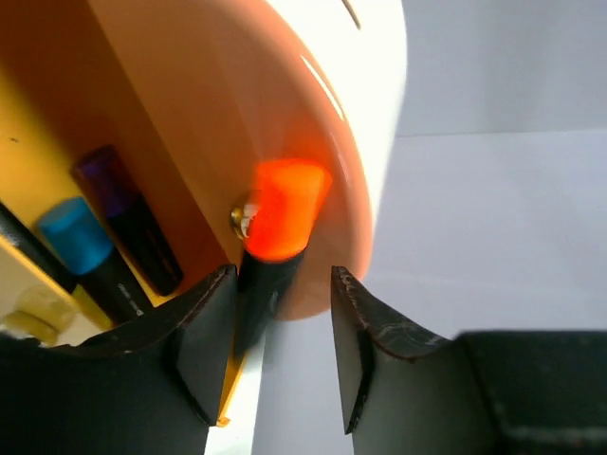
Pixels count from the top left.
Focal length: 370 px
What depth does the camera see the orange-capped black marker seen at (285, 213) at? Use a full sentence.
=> The camera is separated from the orange-capped black marker seen at (285, 213) by 13.7 cm.
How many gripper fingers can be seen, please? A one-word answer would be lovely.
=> Two
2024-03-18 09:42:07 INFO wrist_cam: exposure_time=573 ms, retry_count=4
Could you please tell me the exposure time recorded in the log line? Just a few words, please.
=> 573 ms
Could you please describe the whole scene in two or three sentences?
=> Two dark gripper fingers reach in from the bottom of the view, around a black marker with a bright orange cap. The marker is by the rim of an orange and white container, with other dark, capped markers lying to the left. A plain, pale grey surface fills the right side.
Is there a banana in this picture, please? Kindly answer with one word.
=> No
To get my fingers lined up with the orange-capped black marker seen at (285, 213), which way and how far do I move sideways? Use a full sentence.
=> Taken left-right from the claw, the orange-capped black marker seen at (285, 213) is located 0.1 cm to the right.
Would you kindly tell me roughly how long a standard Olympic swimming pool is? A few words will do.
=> 50 metres
